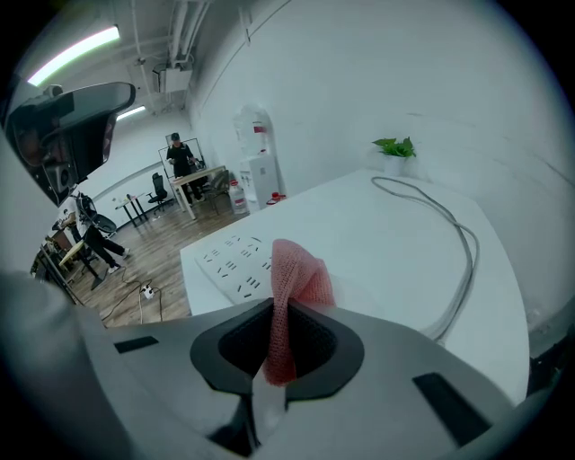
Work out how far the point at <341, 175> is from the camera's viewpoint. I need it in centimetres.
Somewhere near 83.5 cm.
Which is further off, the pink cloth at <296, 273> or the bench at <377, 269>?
The bench is more distant.
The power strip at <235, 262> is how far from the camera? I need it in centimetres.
16.5 cm.
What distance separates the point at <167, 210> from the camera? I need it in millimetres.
Somewhere near 3212 mm.
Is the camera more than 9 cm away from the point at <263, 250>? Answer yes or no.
Yes
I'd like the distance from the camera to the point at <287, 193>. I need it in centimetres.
Approximately 137.9 cm.
